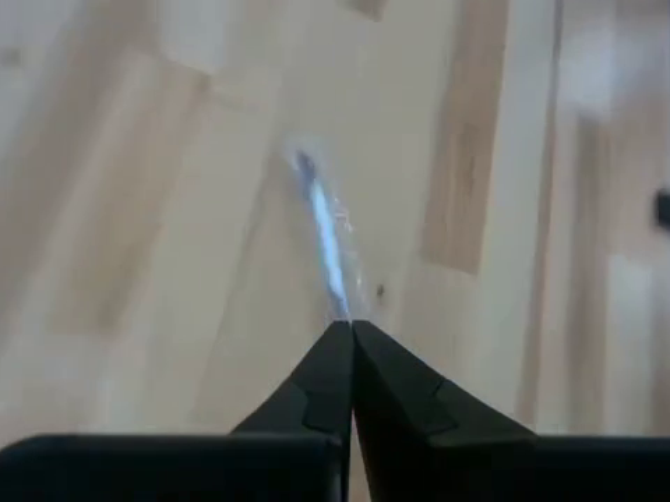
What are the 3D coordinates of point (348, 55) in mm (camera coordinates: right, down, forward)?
(8, -123, 284)

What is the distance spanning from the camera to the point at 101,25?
0.814 ft

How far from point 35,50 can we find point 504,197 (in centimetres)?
28.0

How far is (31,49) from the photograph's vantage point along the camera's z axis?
0.234 m

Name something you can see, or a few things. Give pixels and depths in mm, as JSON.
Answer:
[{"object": "wrapped blue toothbrush", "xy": [324, 239], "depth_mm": 247}]

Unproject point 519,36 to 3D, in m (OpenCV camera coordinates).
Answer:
(0.131, -0.152, 0.326)

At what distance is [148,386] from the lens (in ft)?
0.674

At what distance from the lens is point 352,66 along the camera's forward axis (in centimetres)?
28.3

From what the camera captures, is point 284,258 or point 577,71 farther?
point 577,71

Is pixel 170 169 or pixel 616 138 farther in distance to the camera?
pixel 616 138

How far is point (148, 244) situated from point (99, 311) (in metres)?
0.039

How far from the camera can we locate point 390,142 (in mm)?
274

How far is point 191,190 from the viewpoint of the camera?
0.236 metres

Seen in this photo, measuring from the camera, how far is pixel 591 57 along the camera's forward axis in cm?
33.9

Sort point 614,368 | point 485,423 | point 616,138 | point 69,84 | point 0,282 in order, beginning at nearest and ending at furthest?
point 485,423, point 0,282, point 69,84, point 614,368, point 616,138

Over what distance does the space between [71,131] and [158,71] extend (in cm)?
5.8

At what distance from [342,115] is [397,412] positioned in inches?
9.02

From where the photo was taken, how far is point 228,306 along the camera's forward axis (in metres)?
0.225
